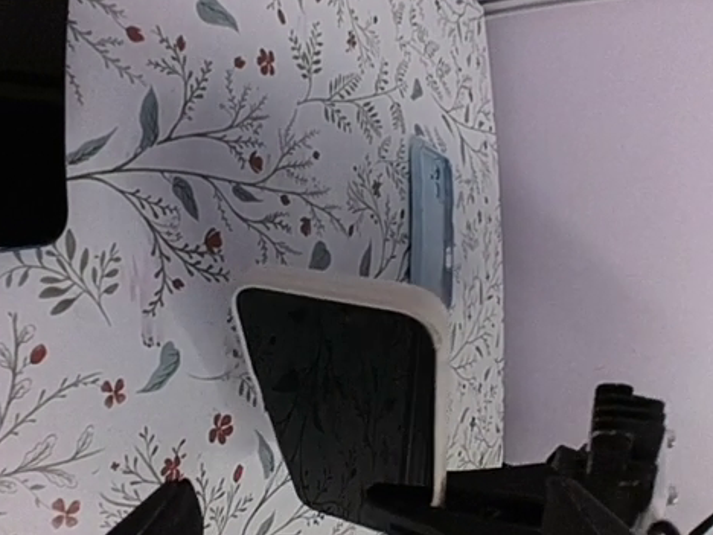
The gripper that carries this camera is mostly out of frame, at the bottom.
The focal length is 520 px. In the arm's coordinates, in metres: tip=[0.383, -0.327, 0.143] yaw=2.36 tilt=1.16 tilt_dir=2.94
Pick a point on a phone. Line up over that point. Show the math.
Phone: pixel (348, 352)
Spot straight below the gripper: (36, 405)
Error right in the image ≈ 0.060 m
Error up in the image ≈ 0.023 m
Image right, in the arm's axes = (cos(yaw), sin(yaw)) = (cos(2.36), sin(2.36)) = (-0.710, 0.704)
Image up, in the arm's axes = (-sin(yaw), cos(yaw)) = (-0.704, -0.710)
Move = error right × image right + error up × image up = 0.060 × (-0.710, 0.704) + 0.023 × (-0.704, -0.710) = (-0.059, 0.026) m
Goal = tip + move = (0.383, -0.327) + (-0.059, 0.026) = (0.324, -0.301) m
Length of the move = √((-0.059)² + 0.026²) = 0.064 m
Lined up already (within 0.02 m)? 0.064 ≥ 0.02, so no
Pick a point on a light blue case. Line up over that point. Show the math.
Light blue case: pixel (431, 185)
Spot straight below the gripper: (36, 405)
Error right in the image ≈ 0.352 m
Error up in the image ≈ 0.139 m
Image right, in the arm's axes = (cos(yaw), sin(yaw)) = (cos(2.36), sin(2.36)) = (-0.710, 0.704)
Image up, in the arm's axes = (-sin(yaw), cos(yaw)) = (-0.704, -0.710)
Move = error right × image right + error up × image up = 0.352 × (-0.710, 0.704) + 0.139 × (-0.704, -0.710) = (-0.348, 0.149) m
Goal = tip + move = (0.383, -0.327) + (-0.348, 0.149) = (0.035, -0.178) m
Length of the move = √((-0.348)² + 0.149²) = 0.379 m
Lined up already (within 0.02 m)? 0.379 ≥ 0.02, so no
